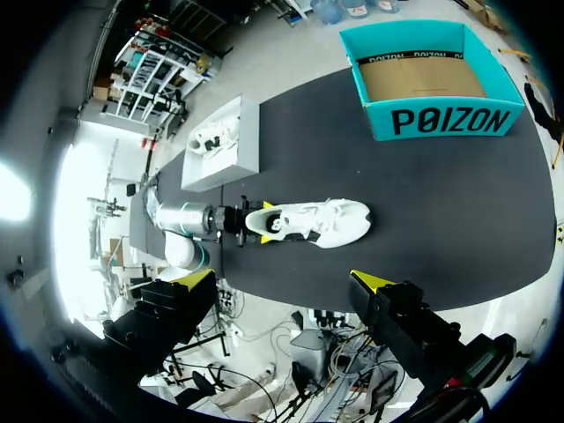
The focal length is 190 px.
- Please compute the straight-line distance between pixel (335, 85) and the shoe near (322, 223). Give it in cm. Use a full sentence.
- The Euclidean distance from pixel (335, 85) to the shoe near (322, 223) measures 42.4cm.
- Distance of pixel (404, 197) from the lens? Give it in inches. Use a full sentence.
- From where the picture was taken, pixel (404, 197) is about 14.0in away.
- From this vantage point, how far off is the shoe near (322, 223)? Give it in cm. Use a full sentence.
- The range from the camera to the shoe near (322, 223) is 37.4cm.
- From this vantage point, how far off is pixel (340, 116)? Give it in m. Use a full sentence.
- In camera coordinates, pixel (340, 116) has a depth of 0.456m.
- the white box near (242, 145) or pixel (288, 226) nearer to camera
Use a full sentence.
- The nearer to the camera, of the white box near (242, 145) and pixel (288, 226), is pixel (288, 226).
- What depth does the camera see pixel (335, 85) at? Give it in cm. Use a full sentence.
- The camera sees pixel (335, 85) at a depth of 46.9cm.
